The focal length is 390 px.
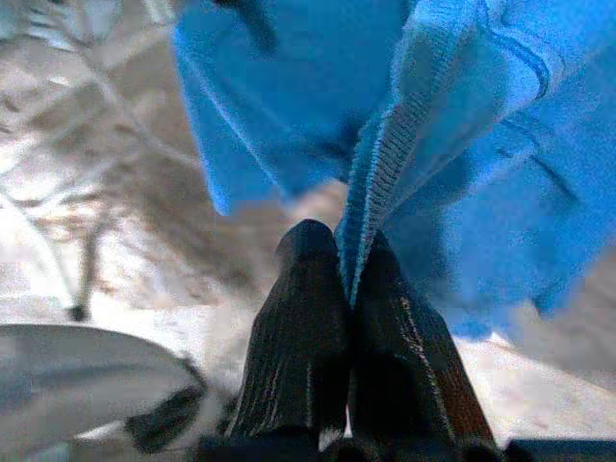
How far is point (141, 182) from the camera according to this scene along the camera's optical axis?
1.054 metres

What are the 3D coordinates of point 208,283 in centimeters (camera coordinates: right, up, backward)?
(-22.1, -13.0, -87.3)

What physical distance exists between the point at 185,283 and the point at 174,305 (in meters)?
0.054

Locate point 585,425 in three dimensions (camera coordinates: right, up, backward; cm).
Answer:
(48.3, -34.8, -67.4)

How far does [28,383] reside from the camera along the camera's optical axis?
0.297 metres

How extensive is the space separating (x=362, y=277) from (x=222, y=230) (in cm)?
90.0

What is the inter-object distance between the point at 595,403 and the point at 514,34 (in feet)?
2.754

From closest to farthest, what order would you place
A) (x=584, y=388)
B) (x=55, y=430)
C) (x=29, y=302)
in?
(x=55, y=430) → (x=584, y=388) → (x=29, y=302)

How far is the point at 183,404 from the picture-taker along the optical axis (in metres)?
0.439

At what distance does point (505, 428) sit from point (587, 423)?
0.459ft

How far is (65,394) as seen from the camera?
0.321 metres

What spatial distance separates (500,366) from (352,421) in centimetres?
79.0

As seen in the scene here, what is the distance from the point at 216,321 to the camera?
82.4cm

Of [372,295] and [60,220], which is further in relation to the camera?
[60,220]

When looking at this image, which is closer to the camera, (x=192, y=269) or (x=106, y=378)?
(x=106, y=378)

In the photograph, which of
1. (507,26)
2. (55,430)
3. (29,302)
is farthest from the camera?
(29,302)

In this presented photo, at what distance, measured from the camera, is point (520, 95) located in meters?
0.092

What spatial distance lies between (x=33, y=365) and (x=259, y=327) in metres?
0.333

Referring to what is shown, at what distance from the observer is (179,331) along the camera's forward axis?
0.822 m

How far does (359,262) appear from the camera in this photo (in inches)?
2.75

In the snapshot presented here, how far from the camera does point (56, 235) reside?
987 millimetres

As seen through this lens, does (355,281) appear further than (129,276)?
No

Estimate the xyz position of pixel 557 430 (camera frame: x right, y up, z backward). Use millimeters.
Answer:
(434, -356, -672)
